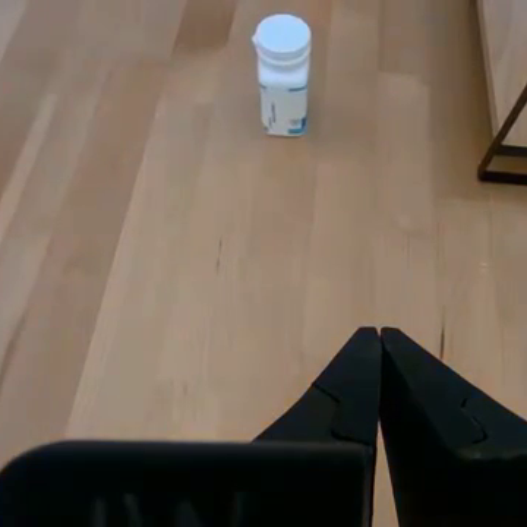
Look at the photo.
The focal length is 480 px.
Q: find the forward offset of the white bottle @ (283, 34) from the fingertips along the tool axis
No need to be exact.
A: 27 cm.
Q: For alignment with the white bottle @ (283, 34), is a left correction of the hand required?
A: Yes.
Q: Report the white bottle @ (283, 34)'s offset above or below the gripper's aim line in the tool frame. No need to be exact.
A: 10 cm up.
